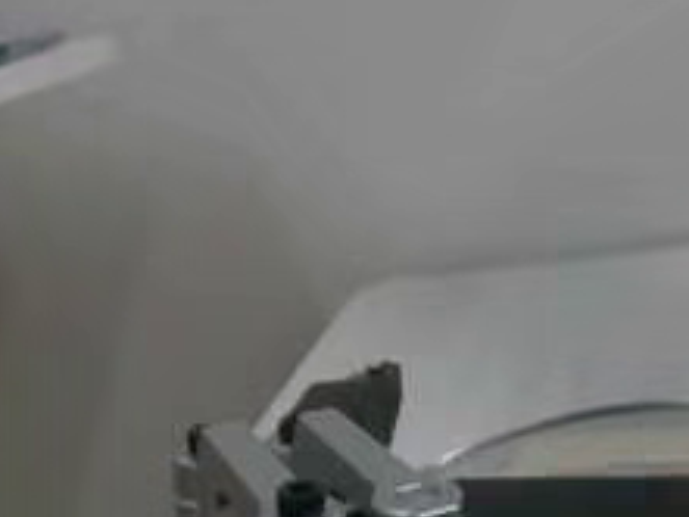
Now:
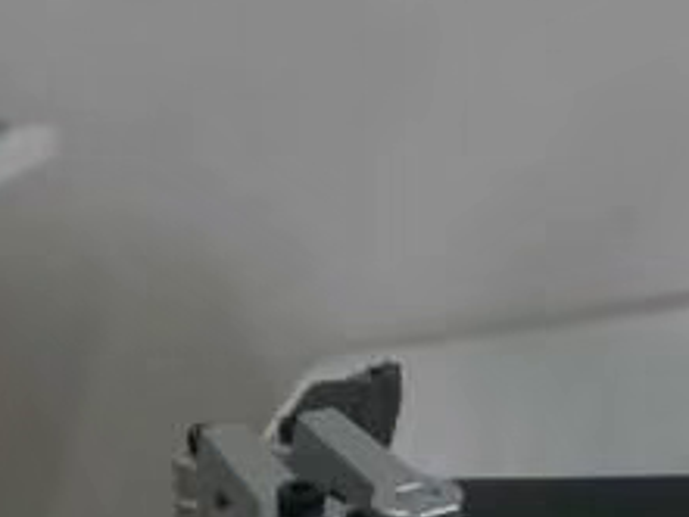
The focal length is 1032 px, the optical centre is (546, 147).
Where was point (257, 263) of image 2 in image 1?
[306, 183]
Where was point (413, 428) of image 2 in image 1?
[461, 344]
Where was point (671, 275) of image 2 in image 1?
out of view
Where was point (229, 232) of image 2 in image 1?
[279, 151]
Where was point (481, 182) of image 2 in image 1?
[534, 108]
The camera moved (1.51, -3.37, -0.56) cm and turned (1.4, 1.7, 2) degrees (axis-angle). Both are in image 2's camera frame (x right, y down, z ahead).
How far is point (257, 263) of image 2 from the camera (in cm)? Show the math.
Match in image 1: (306, 183)
Lens distortion: small
Without the rotation = (306, 183) rotated by (-1.4, -1.7, -2) degrees = (275, 218)
Parallax in y = 218 − 263 = -45 px
Pixels from centre = 218 − 147 = 71 px
Depth = (focal length × move down − pixels from centre × move ahead) / parallax = (1032 × (-3.37) − 71 × (-0.56)) / (-45) = (-3477.84 − (-39.76)) / (-45) = -3438.08 / (-45) = 76.4 cm
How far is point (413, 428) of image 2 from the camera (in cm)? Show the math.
Match in image 1: (461, 344)
Lens distortion: small
Without the rotation = (461, 344) rotated by (-1.4, -1.7, -2) degrees = (437, 374)
Parallax in y = 374 − 428 = -54 px
Pixels from centre = 374 − 147 = 227 px
Depth = (focal length × move down − pixels from centre × move ahead) / parallax = (1032 × (-3.37) − 227 × (-0.56)) / (-54) = (-3477.84 − (-127.12)) / (-54) = -3350.72 / (-54) = 62.1 cm
